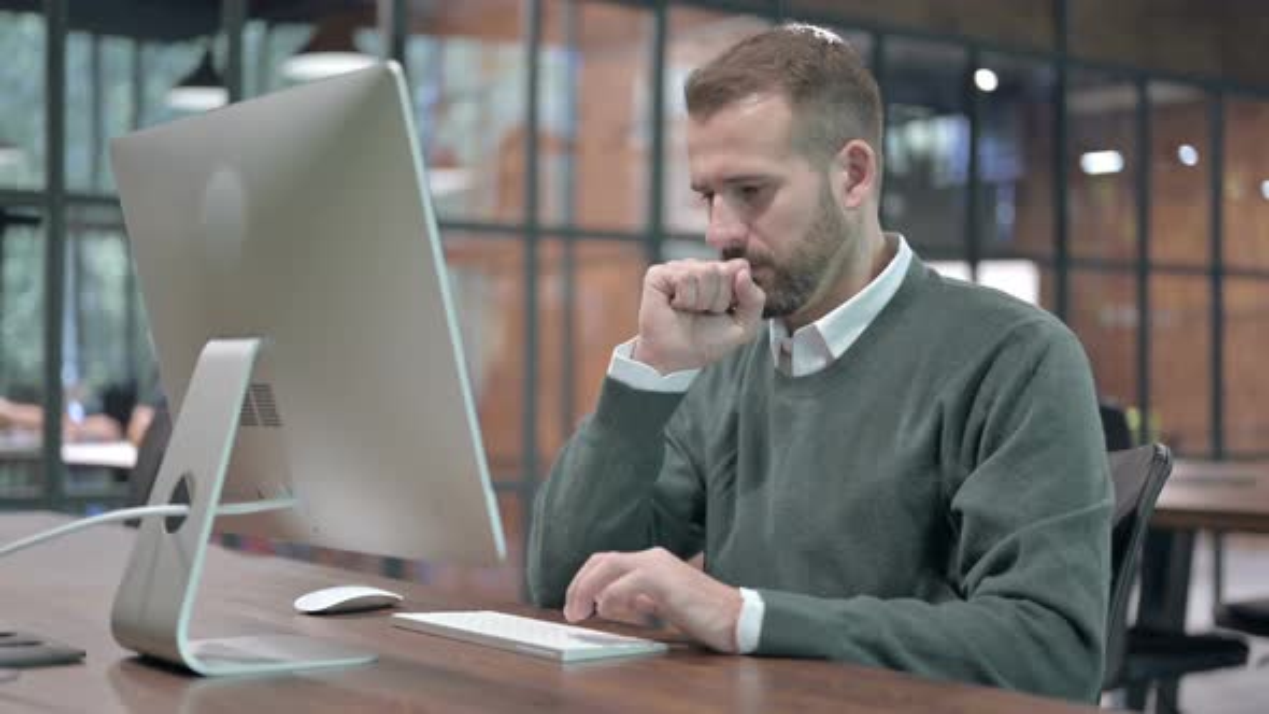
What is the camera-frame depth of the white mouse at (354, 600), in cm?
180.2
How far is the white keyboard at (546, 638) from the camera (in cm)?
157.6
